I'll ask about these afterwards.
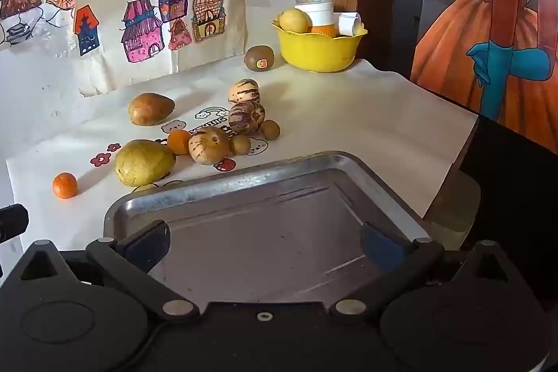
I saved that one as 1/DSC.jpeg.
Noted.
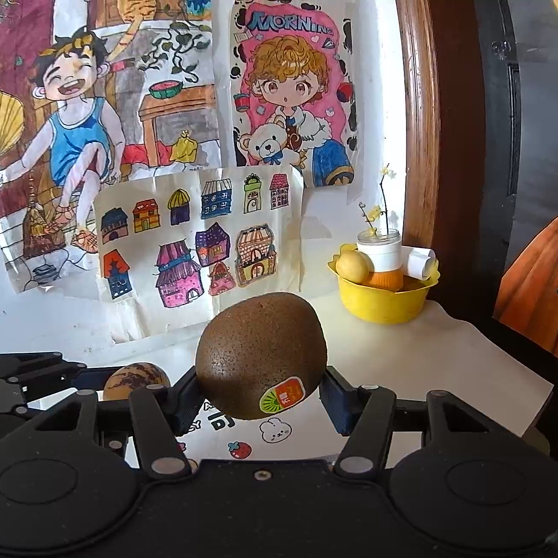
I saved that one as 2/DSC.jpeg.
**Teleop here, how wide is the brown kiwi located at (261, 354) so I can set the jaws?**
Best guess: 5.3 centimeters.

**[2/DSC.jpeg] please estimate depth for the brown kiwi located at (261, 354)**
I'd say 11.4 centimeters.

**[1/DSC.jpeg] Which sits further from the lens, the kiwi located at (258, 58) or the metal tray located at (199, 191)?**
The kiwi lies farther out.

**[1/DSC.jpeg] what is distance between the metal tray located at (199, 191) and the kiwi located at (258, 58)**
About 37.4 centimeters.

